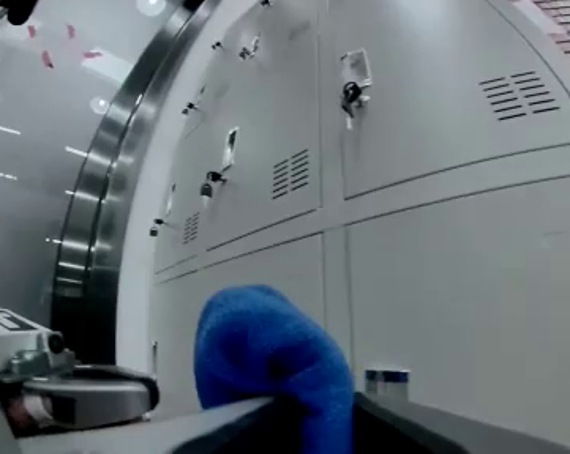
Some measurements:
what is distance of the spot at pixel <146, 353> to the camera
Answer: 55.6cm
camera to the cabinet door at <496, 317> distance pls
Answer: 12.7cm
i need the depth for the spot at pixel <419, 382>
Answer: 14.8cm
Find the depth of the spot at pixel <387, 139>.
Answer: 25.3cm
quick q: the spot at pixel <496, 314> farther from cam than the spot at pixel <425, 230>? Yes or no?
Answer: no
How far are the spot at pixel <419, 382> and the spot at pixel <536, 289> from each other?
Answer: 12.1cm
